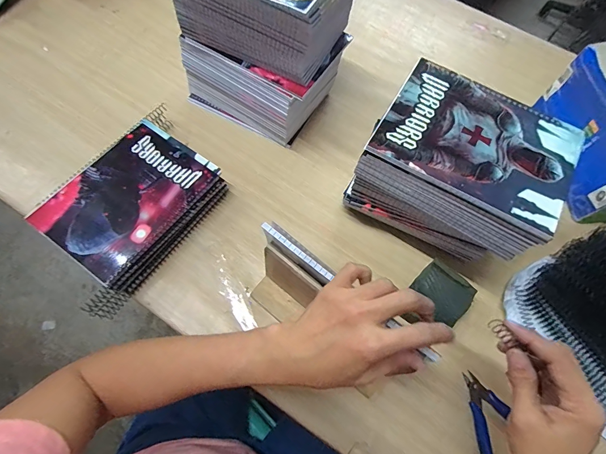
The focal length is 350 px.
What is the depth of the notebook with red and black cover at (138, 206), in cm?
45.7
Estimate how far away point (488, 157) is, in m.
0.358
